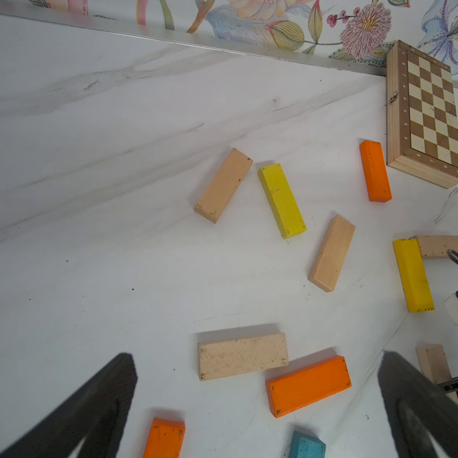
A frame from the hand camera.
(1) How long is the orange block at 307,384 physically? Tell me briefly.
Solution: 8.9 cm, roughly.
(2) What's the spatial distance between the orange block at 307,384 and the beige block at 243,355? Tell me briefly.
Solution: Looks like 7.3 cm.
